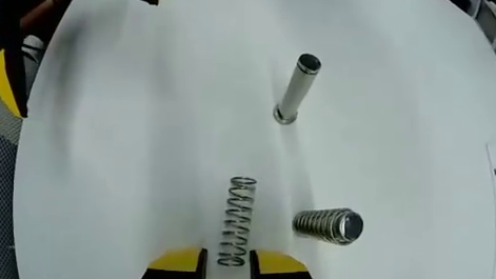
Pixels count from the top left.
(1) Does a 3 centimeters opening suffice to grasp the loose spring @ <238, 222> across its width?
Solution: yes
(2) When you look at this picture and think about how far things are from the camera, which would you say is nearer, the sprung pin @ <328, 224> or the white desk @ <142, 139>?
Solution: sprung pin
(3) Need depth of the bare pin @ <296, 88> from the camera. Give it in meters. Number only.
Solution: 0.111
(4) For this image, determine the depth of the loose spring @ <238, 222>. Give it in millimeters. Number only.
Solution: 130
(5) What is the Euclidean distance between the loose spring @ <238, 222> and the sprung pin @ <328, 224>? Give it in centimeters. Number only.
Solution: 5.9
